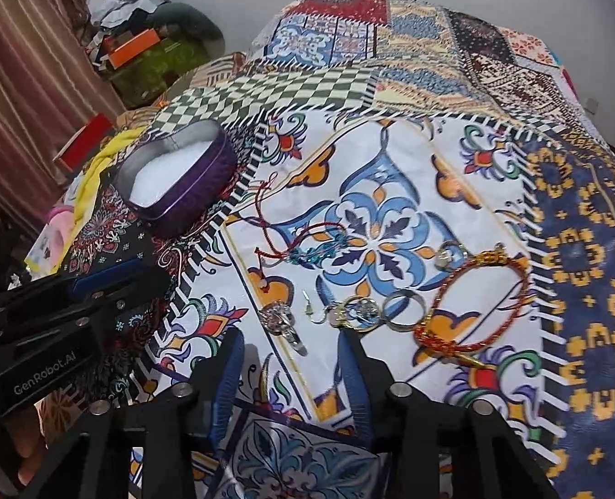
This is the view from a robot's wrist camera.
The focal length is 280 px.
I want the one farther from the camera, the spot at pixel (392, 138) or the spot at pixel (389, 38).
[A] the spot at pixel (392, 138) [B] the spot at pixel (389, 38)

[B]

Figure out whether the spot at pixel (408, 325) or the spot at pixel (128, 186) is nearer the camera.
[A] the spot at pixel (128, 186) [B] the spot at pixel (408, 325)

[B]

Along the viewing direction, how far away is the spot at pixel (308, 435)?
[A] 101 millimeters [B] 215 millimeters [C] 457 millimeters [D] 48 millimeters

[A]

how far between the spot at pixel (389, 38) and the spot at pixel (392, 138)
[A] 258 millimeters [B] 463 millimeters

[B]

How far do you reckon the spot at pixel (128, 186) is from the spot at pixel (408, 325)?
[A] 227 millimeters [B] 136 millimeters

[A]

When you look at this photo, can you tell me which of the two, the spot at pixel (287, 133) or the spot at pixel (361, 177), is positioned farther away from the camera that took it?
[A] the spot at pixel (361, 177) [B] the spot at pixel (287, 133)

[B]

